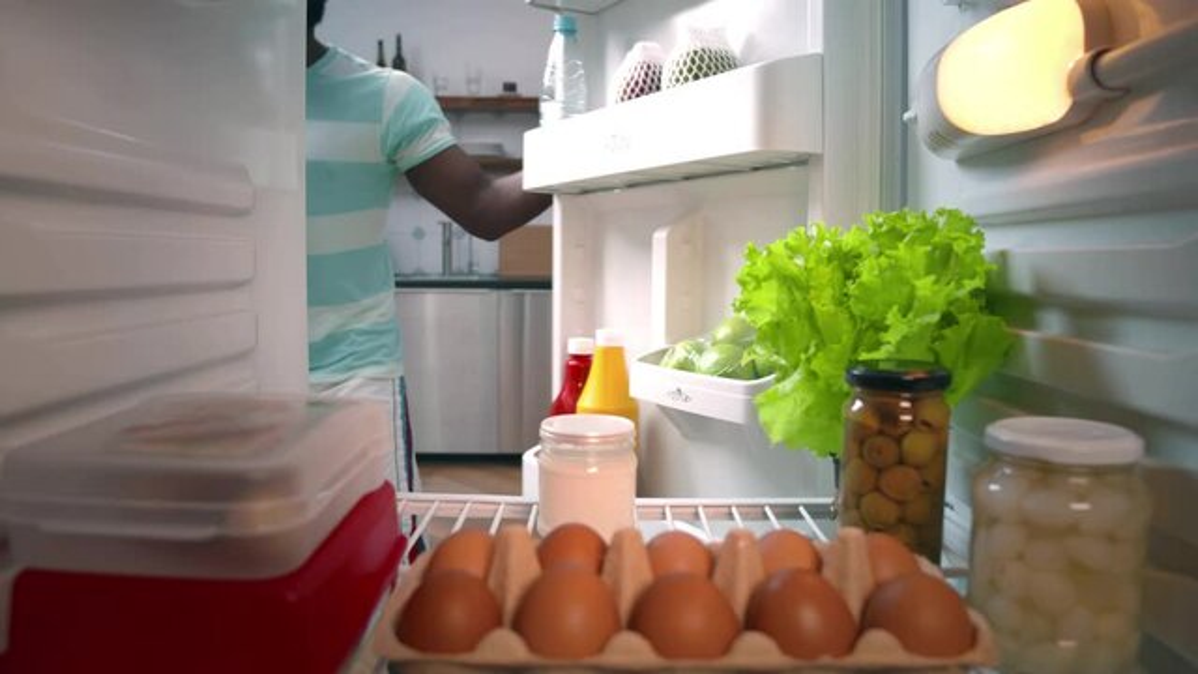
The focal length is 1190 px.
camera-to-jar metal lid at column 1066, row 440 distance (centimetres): 66.9
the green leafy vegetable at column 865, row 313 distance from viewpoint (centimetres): 85.6
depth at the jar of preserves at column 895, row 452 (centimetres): 78.3
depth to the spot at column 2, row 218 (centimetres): 69.7
